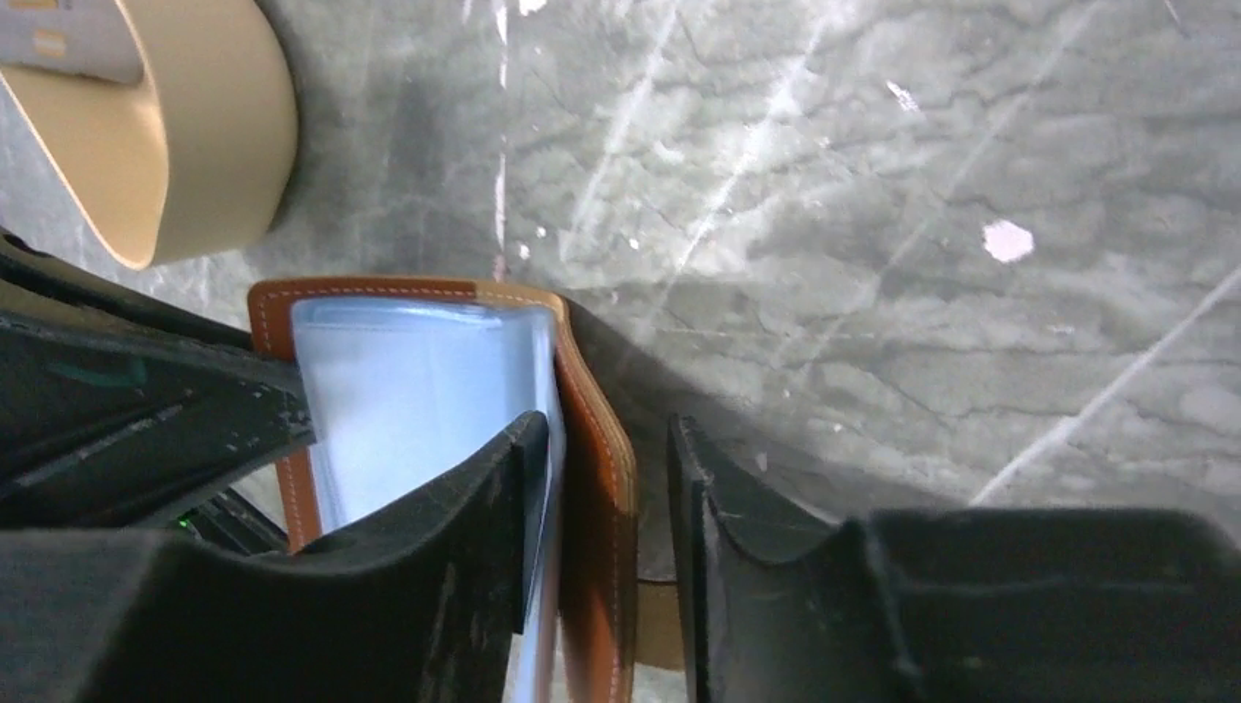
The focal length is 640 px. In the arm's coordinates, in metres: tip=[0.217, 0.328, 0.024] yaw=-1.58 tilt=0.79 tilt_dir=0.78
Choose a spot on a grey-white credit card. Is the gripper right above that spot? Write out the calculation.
Grey-white credit card: pixel (66, 37)
Spot straight below the gripper: (607, 428)
Error right in the picture ~ -0.237 m
Error up in the picture ~ 0.097 m
Picture right, in the arm's axes = (cos(yaw), sin(yaw)) = (cos(-1.58), sin(-1.58)) = (-0.009, -1.000)
Picture up, in the arm's axes = (-sin(yaw), cos(yaw)) = (1.000, -0.009)
Move = error right * picture right + error up * picture up = -0.237 * (-0.009, -1.000) + 0.097 * (1.000, -0.009) = (0.099, 0.236) m
Target = tip + move = (0.217, 0.328) + (0.099, 0.236) = (0.316, 0.564) m
Length of the move = sqrt(0.099**2 + 0.236**2) = 0.256 m
Lined up (within 0.02 m)? 0.256 >= 0.02, so no
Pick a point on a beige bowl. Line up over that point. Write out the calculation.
Beige bowl: pixel (190, 132)
Spot straight below the gripper: (607, 428)
Error right in the picture ~ -0.128 m
Error up in the picture ~ 0.065 m
Picture right, in the arm's axes = (cos(yaw), sin(yaw)) = (cos(-1.58), sin(-1.58)) = (-0.009, -1.000)
Picture up, in the arm's axes = (-sin(yaw), cos(yaw)) = (1.000, -0.009)
Move = error right * picture right + error up * picture up = -0.128 * (-0.009, -1.000) + 0.065 * (1.000, -0.009) = (0.066, 0.127) m
Target = tip + move = (0.217, 0.328) + (0.066, 0.127) = (0.283, 0.455) m
Length of the move = sqrt(0.066**2 + 0.127**2) = 0.143 m
Lined up before moving (within 0.02 m)? 0.143 >= 0.02, so no
